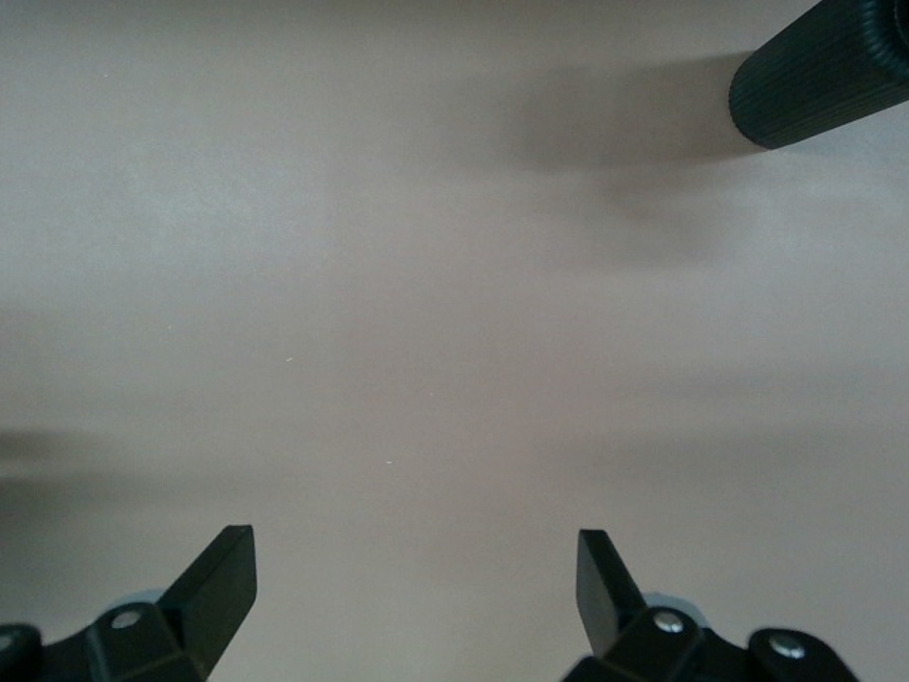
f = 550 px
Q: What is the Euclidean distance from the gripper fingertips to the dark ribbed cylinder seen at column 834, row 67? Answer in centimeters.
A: About 43.0 centimeters from the dark ribbed cylinder seen at column 834, row 67.
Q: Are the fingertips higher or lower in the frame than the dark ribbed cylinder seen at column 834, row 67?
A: In the frame, the fingertips appear lower than the dark ribbed cylinder seen at column 834, row 67.
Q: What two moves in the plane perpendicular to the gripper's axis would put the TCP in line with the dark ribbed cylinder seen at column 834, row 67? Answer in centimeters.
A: To line the gripper up with the dark ribbed cylinder seen at column 834, row 67 in its own frame, it should move 27.6 centimeters right and 22.5 centimeters up.
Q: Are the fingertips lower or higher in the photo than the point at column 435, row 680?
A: In the photo, the fingertips appear higher than the point at column 435, row 680.
